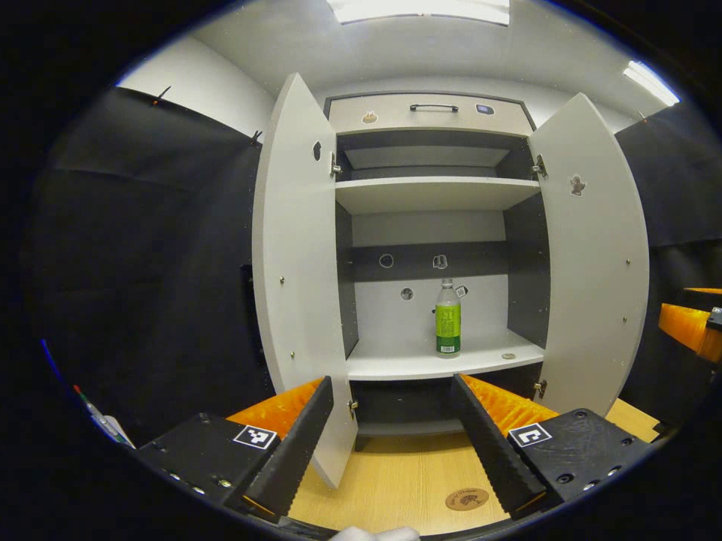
How far away from the viewer does the bottle near column 448, row 323 sit? A rough figure will do. -> 0.52 m
Would you say the cabinet near column 430, row 119 sits under 0.2 m away from the camera? -> no
What depth would a depth sensor at the camera report for pixel column 531, row 388? A rough figure will do. -> 0.44 m
Which of pixel column 336, row 388 and pixel column 214, row 372 is at the front, depth-wise? -> pixel column 336, row 388
For this image, is pixel column 493, row 205 less than 0.34 m away from the camera? -> no
Tell me if pixel column 531, row 397 is nearer to the camera than 0.2 m. -> no
is pixel column 196, row 309 nearer to camera compared to pixel column 422, row 101 -> no
